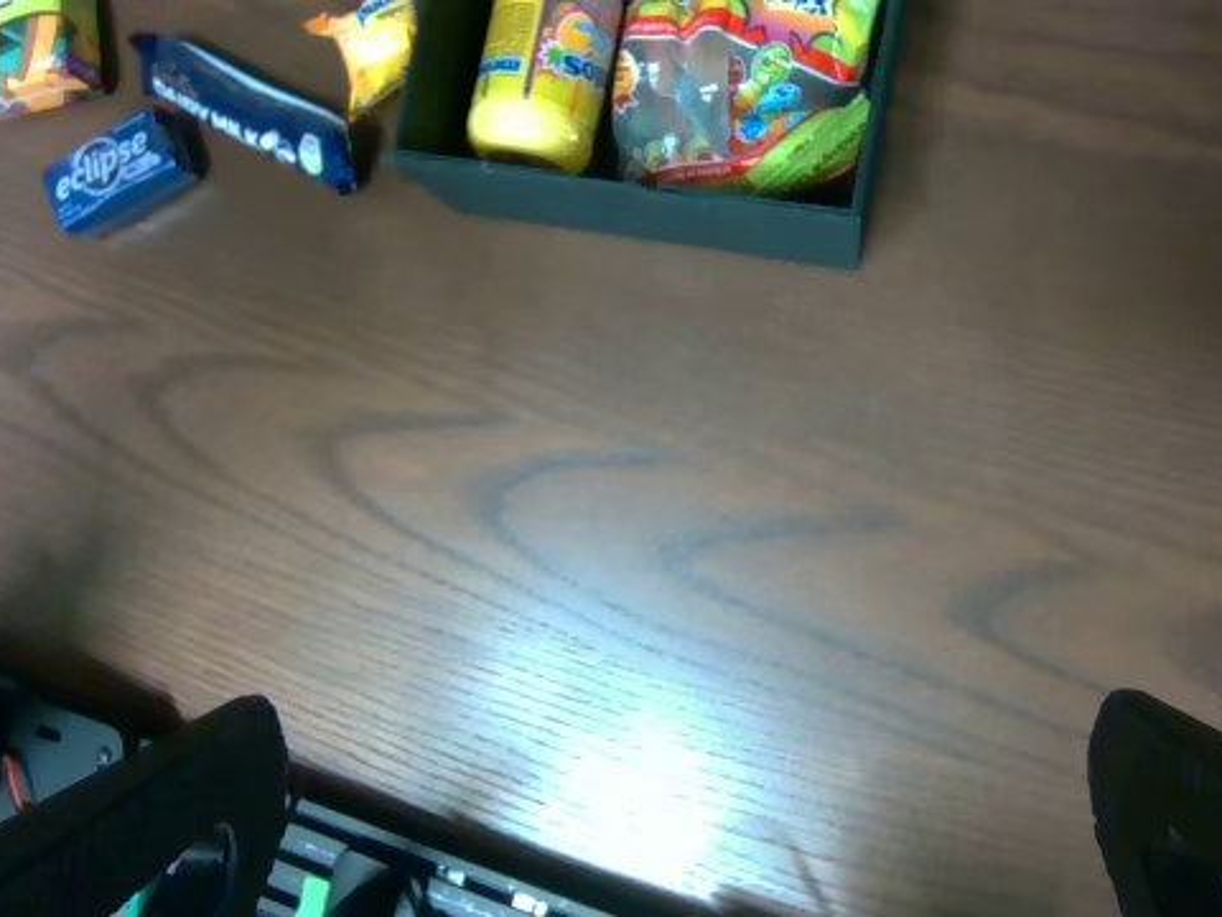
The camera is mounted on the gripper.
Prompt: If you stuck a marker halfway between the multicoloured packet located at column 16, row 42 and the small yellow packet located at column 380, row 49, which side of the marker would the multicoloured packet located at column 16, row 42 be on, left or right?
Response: Left

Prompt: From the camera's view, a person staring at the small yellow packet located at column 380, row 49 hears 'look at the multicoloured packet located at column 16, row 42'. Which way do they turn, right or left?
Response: Left

